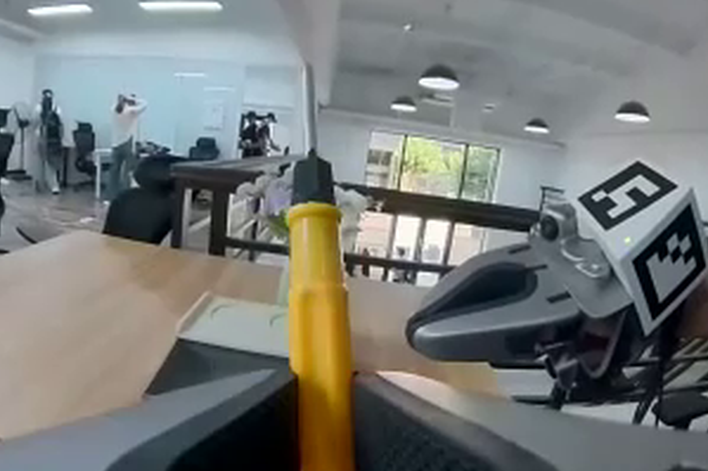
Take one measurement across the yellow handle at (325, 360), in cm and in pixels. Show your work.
Physical span ~ 1.9 cm
Edges: (289, 362), (351, 359)
Span in pixels = sqrt((351 - 289)**2 + (362 - 359)**2) = 62 px
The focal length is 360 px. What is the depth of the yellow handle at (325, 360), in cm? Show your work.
Distance from the camera = focal length * physical span / span in pixels = 360 * 1.9 / 62 = 11.0 cm
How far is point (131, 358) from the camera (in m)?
0.523
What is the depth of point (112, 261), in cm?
90.5
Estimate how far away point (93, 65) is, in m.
4.873
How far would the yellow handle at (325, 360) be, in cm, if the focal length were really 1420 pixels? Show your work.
Distance from the camera = focal length * physical span / span in pixels = 1420 * 1.9 / 62 = 43.5 cm
